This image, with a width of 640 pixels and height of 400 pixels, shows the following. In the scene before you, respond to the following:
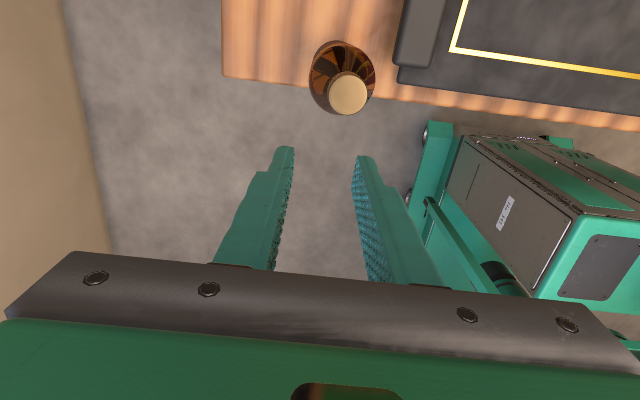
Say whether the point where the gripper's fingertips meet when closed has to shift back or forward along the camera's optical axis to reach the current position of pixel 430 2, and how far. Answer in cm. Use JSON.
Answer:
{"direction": "forward", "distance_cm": 19.1}

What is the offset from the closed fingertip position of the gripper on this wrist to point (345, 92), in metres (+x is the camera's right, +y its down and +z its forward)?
(0.018, -0.064, 0.047)

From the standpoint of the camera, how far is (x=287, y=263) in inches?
62.07

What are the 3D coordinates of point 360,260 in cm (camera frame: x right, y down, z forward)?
(19.6, 29.3, 156.7)

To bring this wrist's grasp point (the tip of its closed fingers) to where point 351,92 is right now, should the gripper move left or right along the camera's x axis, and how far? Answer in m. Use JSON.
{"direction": "right", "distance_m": 0.022}

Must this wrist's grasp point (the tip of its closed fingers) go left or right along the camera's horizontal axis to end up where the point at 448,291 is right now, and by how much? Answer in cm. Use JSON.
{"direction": "right", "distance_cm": 3.0}

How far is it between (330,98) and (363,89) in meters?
0.027

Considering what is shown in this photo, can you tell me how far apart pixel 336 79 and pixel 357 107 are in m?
0.027

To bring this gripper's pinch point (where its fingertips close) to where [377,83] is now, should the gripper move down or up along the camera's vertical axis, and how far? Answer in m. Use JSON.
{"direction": "up", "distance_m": 0.152}

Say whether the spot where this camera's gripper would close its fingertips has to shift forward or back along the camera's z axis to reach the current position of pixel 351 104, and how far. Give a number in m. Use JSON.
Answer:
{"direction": "forward", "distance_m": 0.051}

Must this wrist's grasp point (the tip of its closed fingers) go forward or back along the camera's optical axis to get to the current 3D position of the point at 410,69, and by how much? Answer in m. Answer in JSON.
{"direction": "forward", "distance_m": 0.251}

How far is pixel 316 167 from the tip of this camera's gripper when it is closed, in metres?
1.143

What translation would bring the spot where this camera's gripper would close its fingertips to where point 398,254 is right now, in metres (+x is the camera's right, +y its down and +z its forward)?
(0.024, 0.039, -0.097)

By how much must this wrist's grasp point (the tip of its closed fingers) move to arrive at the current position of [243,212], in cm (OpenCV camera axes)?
(-3.1, 2.5, -8.5)

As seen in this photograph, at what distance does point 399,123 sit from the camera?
4.132ft

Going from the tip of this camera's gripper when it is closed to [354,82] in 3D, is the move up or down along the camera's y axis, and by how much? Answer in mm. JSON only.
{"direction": "up", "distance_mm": 71}

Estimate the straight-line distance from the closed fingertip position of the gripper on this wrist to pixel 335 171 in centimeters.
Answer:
115.2

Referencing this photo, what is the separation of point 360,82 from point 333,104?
27 millimetres

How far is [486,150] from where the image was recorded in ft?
2.948

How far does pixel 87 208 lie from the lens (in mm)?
1325
